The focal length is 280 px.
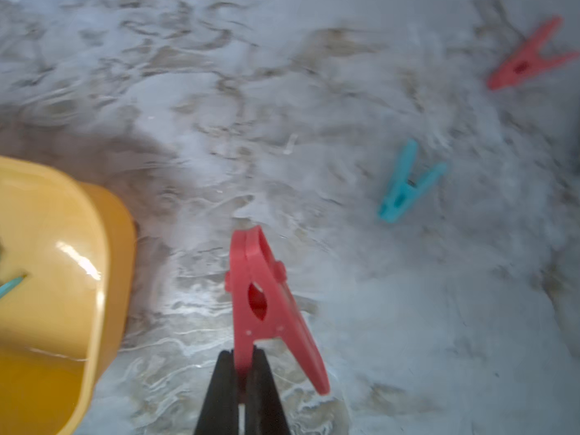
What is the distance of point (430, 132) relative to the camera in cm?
22.3

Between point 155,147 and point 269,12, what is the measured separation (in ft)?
0.420

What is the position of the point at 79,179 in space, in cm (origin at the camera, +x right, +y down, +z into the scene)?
(-16.7, -2.8, 19.5)

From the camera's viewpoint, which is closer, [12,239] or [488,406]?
[12,239]

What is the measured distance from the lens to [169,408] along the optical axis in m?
0.217

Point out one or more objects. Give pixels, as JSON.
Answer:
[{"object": "red clothespin", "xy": [253, 257]}]

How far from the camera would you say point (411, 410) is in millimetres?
240

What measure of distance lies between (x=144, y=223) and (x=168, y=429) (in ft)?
0.519

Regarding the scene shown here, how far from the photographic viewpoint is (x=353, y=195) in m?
0.221

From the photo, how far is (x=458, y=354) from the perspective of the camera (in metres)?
0.240

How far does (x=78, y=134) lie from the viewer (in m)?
0.192

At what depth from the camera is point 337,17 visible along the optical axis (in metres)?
0.208

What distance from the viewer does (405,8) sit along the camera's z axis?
21.3 centimetres

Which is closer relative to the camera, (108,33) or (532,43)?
(108,33)

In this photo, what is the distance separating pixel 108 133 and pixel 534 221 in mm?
327

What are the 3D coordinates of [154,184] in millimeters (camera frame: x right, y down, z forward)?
(-107, -24, 202)

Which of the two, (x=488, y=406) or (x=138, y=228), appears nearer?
(x=138, y=228)

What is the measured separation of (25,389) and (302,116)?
0.277 m
